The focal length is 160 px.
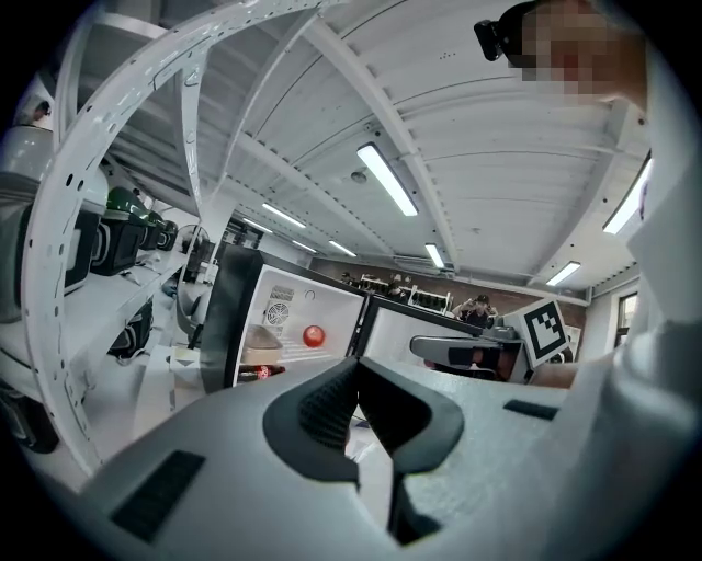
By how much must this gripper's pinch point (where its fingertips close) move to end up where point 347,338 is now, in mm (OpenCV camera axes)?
(-28, 168, 467)

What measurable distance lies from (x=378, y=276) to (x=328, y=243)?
180.5 cm

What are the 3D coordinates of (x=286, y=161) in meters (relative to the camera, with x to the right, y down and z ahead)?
(-1.088, -1.909, 2.300)

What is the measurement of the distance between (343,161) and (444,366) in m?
2.56

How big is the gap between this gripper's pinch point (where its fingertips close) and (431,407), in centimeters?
6.3

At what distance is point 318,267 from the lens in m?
5.30

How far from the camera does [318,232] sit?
4599 mm

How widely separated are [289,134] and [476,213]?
2.88m

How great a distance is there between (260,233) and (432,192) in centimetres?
472.1

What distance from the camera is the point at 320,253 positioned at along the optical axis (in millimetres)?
5063

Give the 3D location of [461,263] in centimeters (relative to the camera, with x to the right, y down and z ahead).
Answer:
(292.2, -36.3, 399.3)

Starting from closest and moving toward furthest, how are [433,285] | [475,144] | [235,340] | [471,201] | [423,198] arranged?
[235,340] → [475,144] → [471,201] → [423,198] → [433,285]

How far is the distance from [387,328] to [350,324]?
0.14 m

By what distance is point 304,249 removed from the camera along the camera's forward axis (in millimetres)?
5116

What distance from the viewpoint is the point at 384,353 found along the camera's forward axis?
52.6cm

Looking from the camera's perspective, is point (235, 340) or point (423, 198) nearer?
point (235, 340)

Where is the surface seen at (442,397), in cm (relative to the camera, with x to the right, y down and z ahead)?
(3.8, 5.1, 5.6)

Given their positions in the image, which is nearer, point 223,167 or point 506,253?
point 223,167

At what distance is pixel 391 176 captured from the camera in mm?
1612

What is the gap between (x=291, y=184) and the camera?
2.95 meters

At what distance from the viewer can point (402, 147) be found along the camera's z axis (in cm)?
133.8

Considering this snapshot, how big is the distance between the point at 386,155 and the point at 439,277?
3.76 m

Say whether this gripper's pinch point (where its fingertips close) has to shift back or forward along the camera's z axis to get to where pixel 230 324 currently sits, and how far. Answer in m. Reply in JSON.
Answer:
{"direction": "forward", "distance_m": 0.170}

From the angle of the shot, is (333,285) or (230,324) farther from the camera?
(333,285)

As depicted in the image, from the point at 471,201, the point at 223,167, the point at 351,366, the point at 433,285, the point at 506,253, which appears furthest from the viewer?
the point at 433,285

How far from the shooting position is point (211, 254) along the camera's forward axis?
3686mm

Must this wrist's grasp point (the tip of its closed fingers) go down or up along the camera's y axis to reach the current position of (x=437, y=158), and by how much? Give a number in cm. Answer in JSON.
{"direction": "up", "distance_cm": 137.9}
